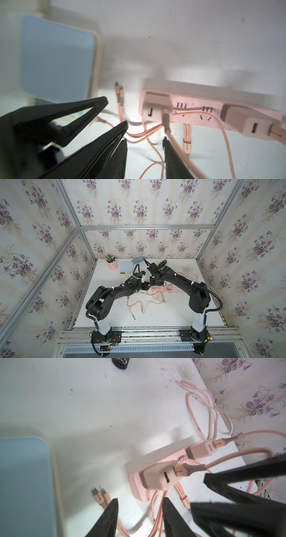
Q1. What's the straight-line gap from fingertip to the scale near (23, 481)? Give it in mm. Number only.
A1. 109

